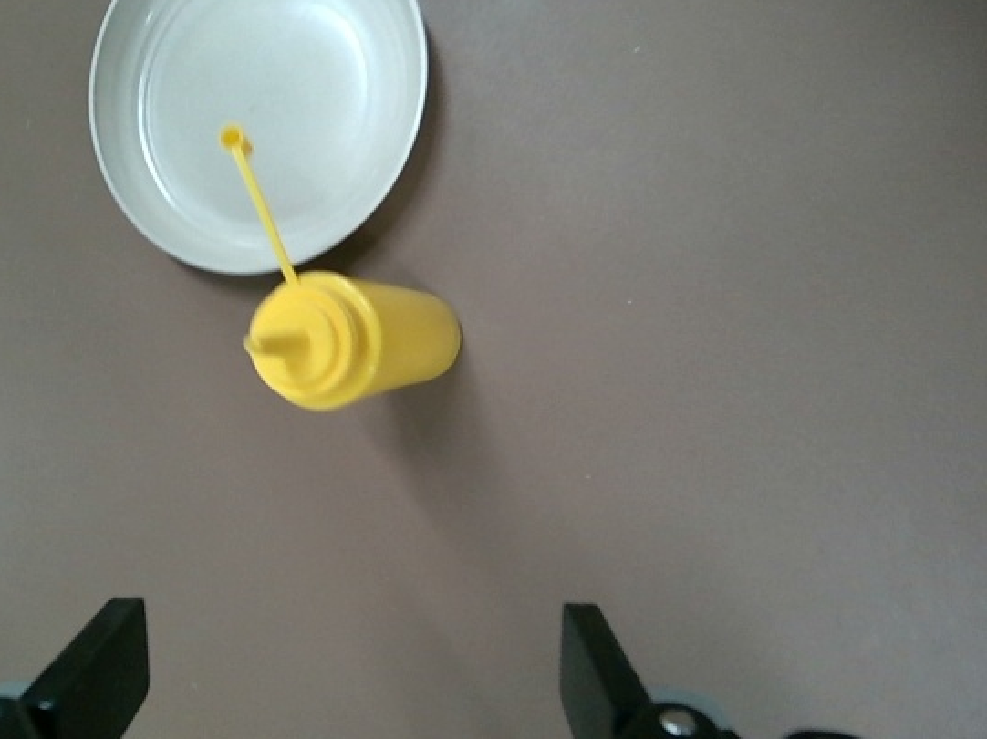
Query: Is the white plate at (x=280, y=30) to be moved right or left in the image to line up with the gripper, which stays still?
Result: Right
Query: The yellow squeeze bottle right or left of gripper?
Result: Left
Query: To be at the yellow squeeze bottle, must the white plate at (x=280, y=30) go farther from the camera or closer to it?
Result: Closer
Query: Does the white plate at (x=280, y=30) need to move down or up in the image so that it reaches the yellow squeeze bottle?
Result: Down
